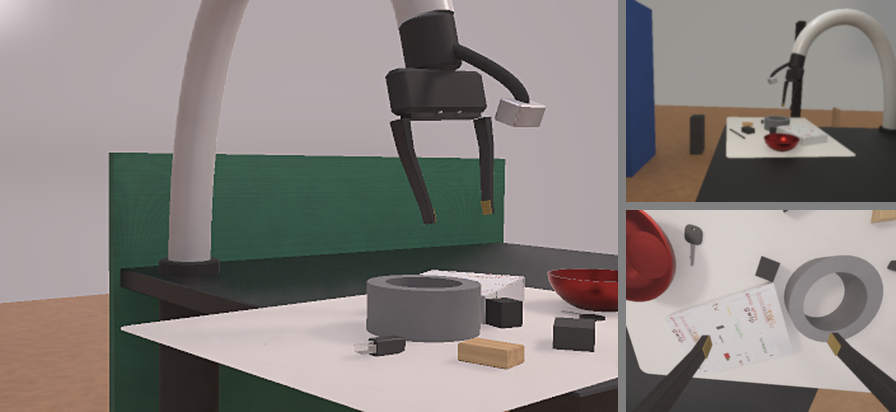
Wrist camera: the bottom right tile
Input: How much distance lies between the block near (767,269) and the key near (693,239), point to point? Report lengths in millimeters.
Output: about 113 millimeters
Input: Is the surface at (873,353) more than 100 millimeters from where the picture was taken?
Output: yes
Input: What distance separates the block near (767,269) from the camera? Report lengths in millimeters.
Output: about 169 millimeters
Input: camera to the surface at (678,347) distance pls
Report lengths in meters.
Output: about 0.249 meters
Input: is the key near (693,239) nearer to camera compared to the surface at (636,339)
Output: yes
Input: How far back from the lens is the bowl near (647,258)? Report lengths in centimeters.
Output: about 19.0 centimeters
